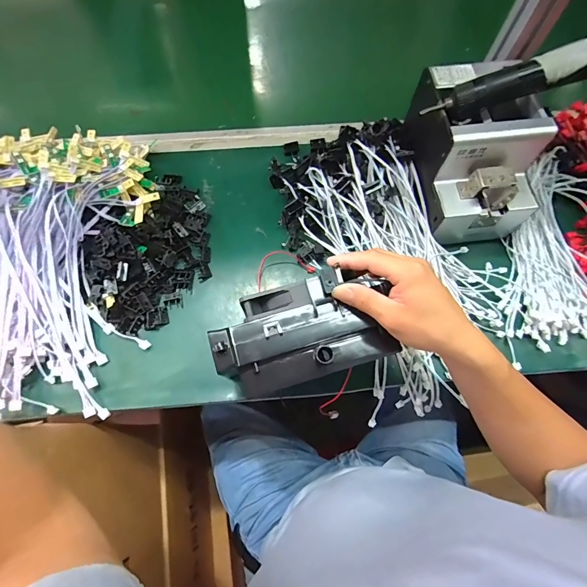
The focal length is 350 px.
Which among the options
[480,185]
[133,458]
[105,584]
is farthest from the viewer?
[133,458]

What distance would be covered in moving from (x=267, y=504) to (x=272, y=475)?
42 millimetres

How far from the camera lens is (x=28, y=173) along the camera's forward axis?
48.1cm

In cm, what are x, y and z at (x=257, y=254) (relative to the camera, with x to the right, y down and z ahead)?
(-5.2, -5.7, 50.2)

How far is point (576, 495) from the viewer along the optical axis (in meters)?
0.302

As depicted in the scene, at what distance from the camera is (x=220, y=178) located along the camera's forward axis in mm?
541

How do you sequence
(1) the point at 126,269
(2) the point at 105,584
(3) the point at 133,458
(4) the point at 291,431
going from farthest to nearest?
(4) the point at 291,431
(3) the point at 133,458
(1) the point at 126,269
(2) the point at 105,584

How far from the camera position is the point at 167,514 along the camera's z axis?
597 millimetres

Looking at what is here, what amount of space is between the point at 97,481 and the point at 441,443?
0.529 meters

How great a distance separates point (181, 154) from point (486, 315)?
507 mm

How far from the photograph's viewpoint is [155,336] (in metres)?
0.458

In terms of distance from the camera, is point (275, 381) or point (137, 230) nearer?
point (275, 381)

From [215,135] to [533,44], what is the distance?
1.503 ft

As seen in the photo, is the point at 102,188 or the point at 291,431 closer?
the point at 102,188

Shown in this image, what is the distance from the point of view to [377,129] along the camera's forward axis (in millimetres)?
509

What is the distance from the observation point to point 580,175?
0.514 meters

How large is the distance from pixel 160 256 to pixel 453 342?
0.382 meters

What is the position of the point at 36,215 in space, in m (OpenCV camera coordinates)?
(-0.342, -0.104, 0.460)

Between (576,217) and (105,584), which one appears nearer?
(105,584)

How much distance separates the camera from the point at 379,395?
42.6cm

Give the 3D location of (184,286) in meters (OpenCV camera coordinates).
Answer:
(-0.150, -0.010, 0.476)

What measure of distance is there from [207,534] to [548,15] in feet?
3.547

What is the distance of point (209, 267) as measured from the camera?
48.9 cm
